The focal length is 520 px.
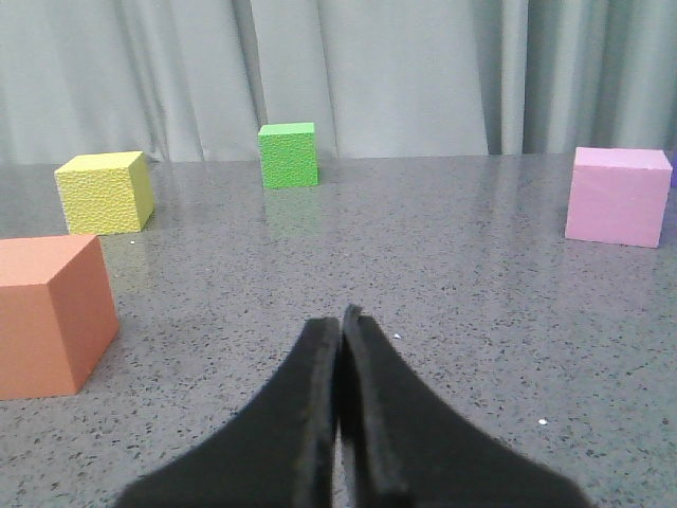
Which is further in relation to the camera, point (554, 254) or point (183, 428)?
point (554, 254)

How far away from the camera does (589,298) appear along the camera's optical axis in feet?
1.048

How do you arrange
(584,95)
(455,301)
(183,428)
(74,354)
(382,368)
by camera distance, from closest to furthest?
(382,368)
(183,428)
(74,354)
(455,301)
(584,95)

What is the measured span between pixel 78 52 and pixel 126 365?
0.546 meters

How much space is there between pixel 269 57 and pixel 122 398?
0.488 meters

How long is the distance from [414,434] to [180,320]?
0.902 feet

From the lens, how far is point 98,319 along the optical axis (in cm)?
28.7

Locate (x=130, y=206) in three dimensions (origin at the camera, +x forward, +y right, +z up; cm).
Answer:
(45.9, -18.4, 2.1)

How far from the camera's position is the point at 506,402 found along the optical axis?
23.7 cm

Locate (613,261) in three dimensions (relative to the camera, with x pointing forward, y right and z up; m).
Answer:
(0.364, 0.190, -0.022)

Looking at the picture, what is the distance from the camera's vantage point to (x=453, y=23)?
0.624 meters

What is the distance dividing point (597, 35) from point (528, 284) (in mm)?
452

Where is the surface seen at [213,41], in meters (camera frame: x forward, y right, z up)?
(0.649, -0.157, 0.235)

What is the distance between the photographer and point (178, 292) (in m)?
0.356

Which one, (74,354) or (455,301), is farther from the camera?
(455,301)

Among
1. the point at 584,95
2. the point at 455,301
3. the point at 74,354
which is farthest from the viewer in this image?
the point at 584,95

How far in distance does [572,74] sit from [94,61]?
60.6 centimetres

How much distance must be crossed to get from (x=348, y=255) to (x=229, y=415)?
0.183 m

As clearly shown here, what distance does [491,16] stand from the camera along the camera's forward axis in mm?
638

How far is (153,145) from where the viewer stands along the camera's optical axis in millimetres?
725

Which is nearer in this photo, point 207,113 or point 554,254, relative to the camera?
point 554,254

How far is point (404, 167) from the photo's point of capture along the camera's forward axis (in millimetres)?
636

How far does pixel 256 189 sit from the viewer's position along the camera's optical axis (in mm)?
575
